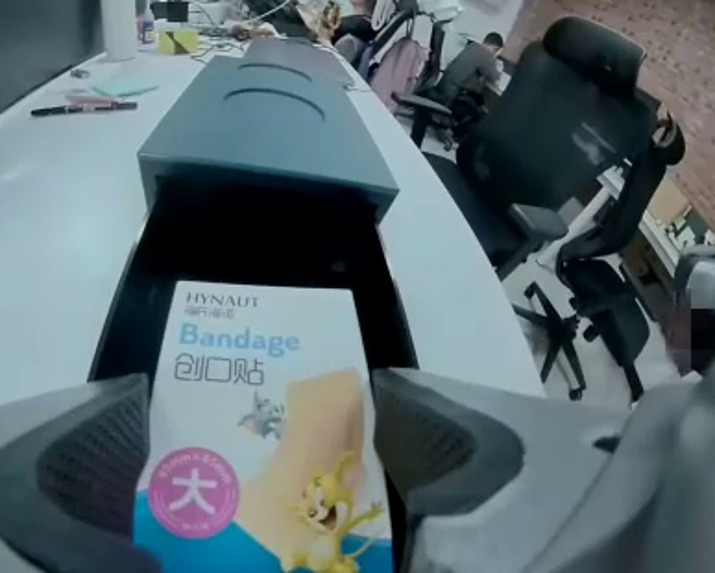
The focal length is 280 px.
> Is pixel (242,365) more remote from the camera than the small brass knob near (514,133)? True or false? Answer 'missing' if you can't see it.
missing
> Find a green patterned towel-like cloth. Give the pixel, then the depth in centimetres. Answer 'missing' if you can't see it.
missing
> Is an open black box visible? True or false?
true
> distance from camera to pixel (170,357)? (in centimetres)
roughly 8.5 cm
